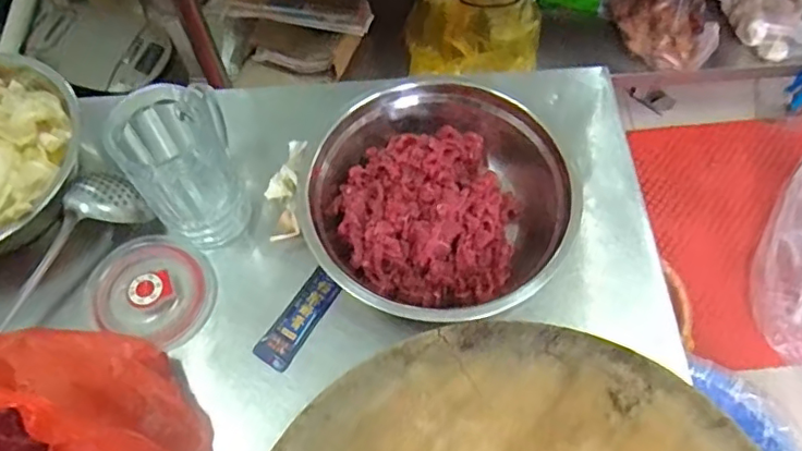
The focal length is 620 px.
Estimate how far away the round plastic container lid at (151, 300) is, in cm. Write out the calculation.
Opposite edges: (86, 293), (217, 293)
True span ~ 11.0 cm
Span in pixels = 217 - 86 = 131 px
Depth = focal length * true span / span in pixels = 620 * 11.0 / 131 = 52.1 cm
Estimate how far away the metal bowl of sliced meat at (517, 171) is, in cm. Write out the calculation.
Opposite edges: (303, 199), (581, 199)
True span ~ 23.1 cm
Span in pixels = 581 - 303 = 278 px
Depth = focal length * true span / span in pixels = 620 * 23.1 / 278 = 51.5 cm
